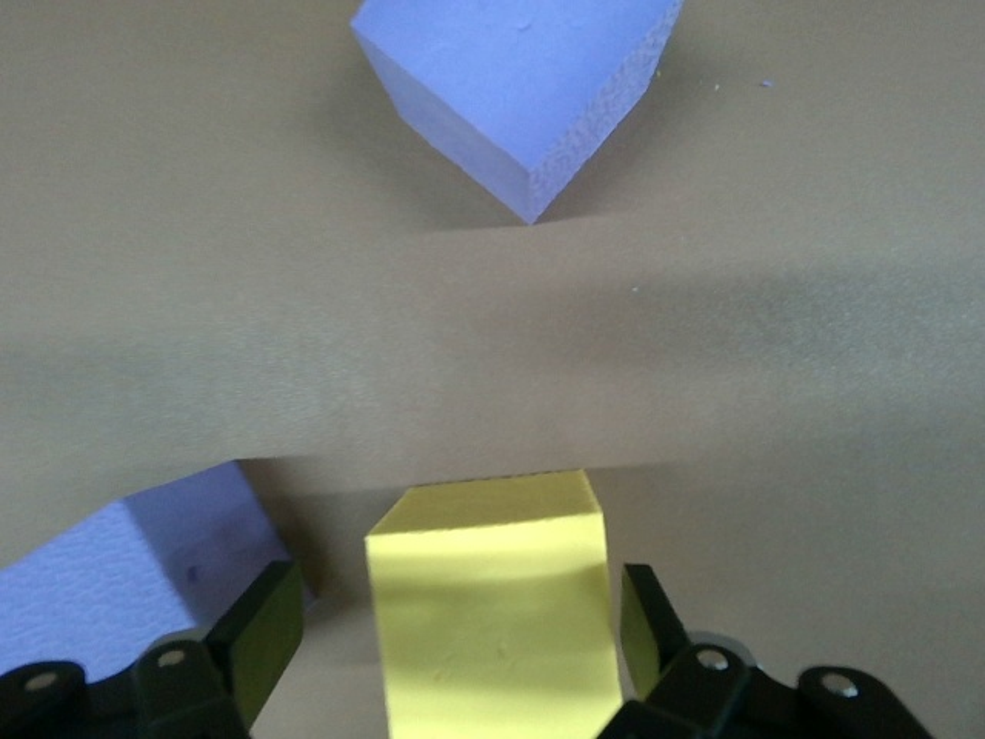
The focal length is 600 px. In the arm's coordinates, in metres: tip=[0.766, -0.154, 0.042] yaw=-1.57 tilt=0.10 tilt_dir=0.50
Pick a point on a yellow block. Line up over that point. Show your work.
Yellow block: at (490, 576)
Spot straight below the gripper: (459, 601)
Error right in the picture ≈ 0.010 m
Error up in the picture ≈ 0.012 m
Picture right, in the arm's axes = (cos(yaw), sin(yaw)) = (cos(-1.57), sin(-1.57)) = (0.001, -1.000)
Picture up, in the arm's axes = (-sin(yaw), cos(yaw)) = (1.000, 0.001)
Move = error right × picture right + error up × picture up = 0.010 × (0.001, -1.000) + 0.012 × (1.000, 0.001) = (0.012, -0.010) m
Goal = tip + move = (0.766, -0.154) + (0.012, -0.010) = (0.778, -0.164) m
Distance to move = √(0.012² + (-0.010)²) = 0.016 m
Lined up before moving (within 0.02 m)? 0.016 < 0.02, so yes
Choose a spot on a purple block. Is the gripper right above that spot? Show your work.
Purple block: at (514, 85)
Spot straight below the gripper: (459, 601)
Error right in the picture ≈ 0.018 m
Error up in the picture ≈ 0.133 m
Picture right, in the arm's axes = (cos(yaw), sin(yaw)) = (cos(-1.57), sin(-1.57)) = (0.001, -1.000)
Picture up, in the arm's axes = (-sin(yaw), cos(yaw)) = (1.000, 0.001)
Move = error right × picture right + error up × picture up = 0.018 × (0.001, -1.000) + 0.133 × (1.000, 0.001) = (0.133, -0.018) m
Goal = tip + move = (0.766, -0.154) + (0.133, -0.018) = (0.899, -0.172) m
Distance to move = √(0.133² + (-0.018)²) = 0.134 m
Lined up (within 0.02 m)? 0.134 ≥ 0.02, so no
